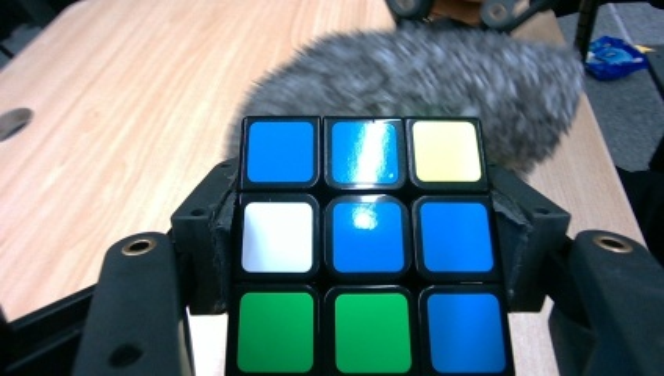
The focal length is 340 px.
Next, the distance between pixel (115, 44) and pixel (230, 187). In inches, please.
around 16.7 in

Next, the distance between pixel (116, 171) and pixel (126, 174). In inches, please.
around 0.4 in

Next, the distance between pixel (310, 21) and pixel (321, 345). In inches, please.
around 14.3 in

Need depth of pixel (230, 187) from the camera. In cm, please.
around 8.5 cm

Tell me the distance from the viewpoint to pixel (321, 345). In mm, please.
around 70 mm

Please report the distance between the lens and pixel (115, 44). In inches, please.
around 15.7 in

